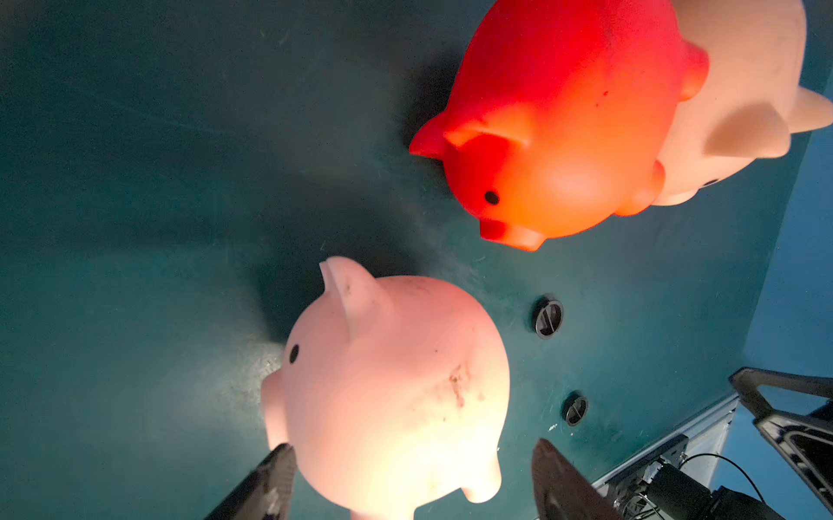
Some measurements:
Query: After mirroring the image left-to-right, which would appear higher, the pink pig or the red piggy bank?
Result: the red piggy bank
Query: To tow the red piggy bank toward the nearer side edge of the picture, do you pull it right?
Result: yes
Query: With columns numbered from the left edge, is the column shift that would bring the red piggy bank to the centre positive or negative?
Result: negative
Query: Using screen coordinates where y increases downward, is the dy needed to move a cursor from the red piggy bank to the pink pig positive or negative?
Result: positive
